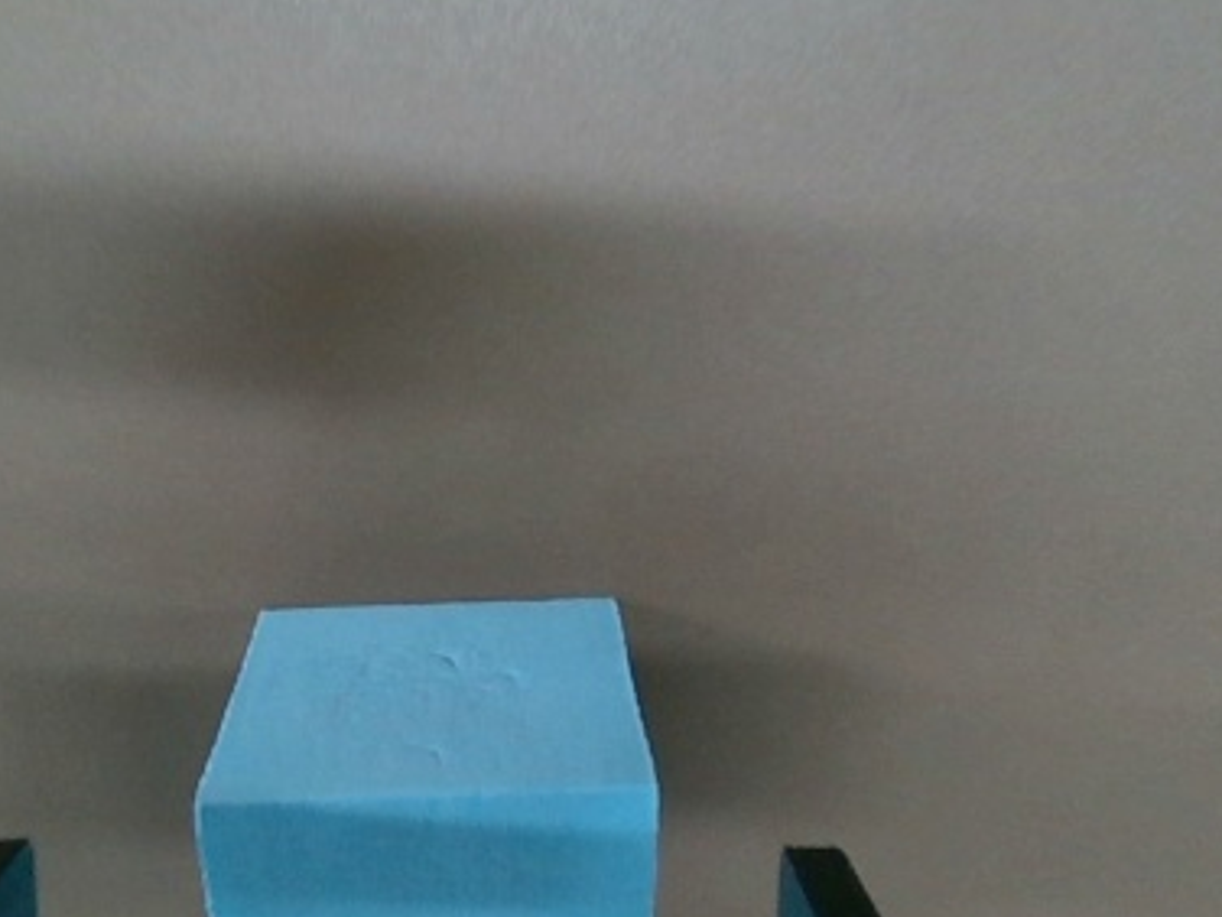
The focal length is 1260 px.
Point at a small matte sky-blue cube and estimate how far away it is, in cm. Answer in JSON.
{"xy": [427, 788], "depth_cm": 16.4}
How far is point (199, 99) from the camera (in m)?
0.191
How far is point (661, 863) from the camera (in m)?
0.228
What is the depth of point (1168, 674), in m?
0.221
